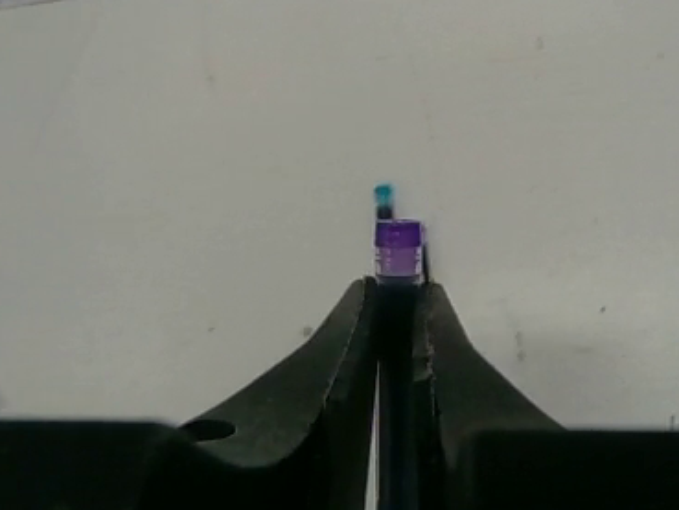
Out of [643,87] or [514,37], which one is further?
[514,37]

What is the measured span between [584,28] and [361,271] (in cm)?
17.6

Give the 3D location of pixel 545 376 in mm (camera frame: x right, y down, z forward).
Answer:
(102, 60, 349)

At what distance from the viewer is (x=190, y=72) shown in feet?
1.409

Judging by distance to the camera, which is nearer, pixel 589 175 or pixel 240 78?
pixel 589 175

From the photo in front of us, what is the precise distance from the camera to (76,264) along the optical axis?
17.02 inches

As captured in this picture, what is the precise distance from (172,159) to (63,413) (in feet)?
0.500

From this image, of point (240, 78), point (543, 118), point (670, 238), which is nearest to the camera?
point (670, 238)

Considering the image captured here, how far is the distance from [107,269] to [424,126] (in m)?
0.196

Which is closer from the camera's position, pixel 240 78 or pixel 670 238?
pixel 670 238

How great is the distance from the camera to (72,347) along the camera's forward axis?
0.425m

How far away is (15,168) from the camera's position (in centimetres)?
45.3

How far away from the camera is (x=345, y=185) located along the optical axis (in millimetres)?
393

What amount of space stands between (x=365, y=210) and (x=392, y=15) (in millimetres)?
112

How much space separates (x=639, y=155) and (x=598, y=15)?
80mm

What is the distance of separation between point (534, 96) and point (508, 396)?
12.22 inches

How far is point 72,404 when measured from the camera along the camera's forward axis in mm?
420

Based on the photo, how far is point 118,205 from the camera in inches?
16.94

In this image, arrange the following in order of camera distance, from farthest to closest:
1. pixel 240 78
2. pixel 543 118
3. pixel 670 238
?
pixel 240 78
pixel 543 118
pixel 670 238

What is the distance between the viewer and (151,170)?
16.83 inches

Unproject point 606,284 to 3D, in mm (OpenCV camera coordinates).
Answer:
(133, 15, 347)

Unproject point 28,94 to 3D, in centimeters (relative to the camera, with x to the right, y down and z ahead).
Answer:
(-18.8, -9.8, 45.8)

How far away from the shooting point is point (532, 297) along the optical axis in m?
0.356
